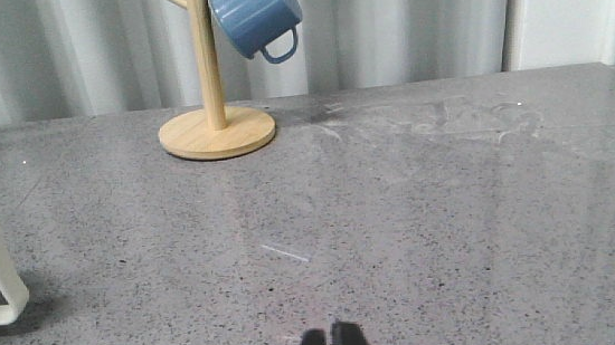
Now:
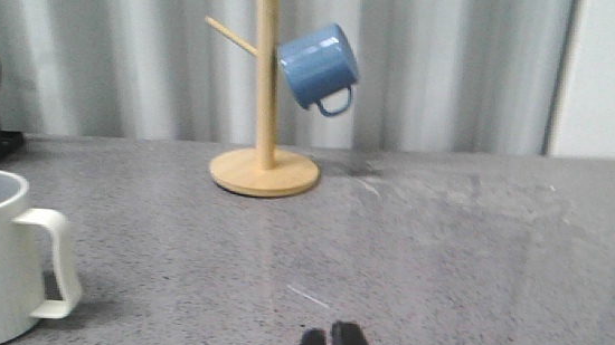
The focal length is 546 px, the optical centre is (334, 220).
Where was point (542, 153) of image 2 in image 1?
[503, 70]
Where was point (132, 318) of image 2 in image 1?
[89, 310]
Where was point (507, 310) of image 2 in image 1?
[481, 239]
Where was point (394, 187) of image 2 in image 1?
[355, 127]
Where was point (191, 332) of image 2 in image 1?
[153, 315]
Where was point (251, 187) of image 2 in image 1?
[204, 150]
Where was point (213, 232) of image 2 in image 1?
[168, 205]
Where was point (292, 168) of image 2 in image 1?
[246, 123]
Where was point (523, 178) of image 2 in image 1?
[488, 97]
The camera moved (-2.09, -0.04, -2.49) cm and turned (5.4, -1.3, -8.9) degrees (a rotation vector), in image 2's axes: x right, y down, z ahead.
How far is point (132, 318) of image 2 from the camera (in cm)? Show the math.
Same point in image 1: (89, 310)
Lens distortion: small
With the camera's turn undone = (89, 310) rotated by (-5.4, 1.3, 8.9) degrees = (85, 324)
Parallax in x = 85 - 132 = -47 px
Pixels from centre = 85 - 334 = -249 px
Depth = (focal length * move right - pixels from centre * move ahead) / parallax = (546 * (-2.09) - (-249) * (-2.49)) / (-47) = (-1141.14 - 620.01) / (-47) = -1761.15 / (-47) = 37.5 cm
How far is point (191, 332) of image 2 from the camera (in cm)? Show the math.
Same point in image 1: (153, 315)
Lens distortion: small
With the camera's turn undone = (153, 315) rotated by (-5.4, 1.3, 8.9) degrees = (147, 339)
Parallax in x = 147 - 191 = -44 px
Pixels from centre = 147 - 334 = -187 px
Depth = (focal length * move right - pixels from centre * move ahead) / parallax = (546 * (-2.09) - (-187) * (-2.49)) / (-44) = (-1141.14 - 465.63) / (-44) = -1606.77 / (-44) = 36.5 cm
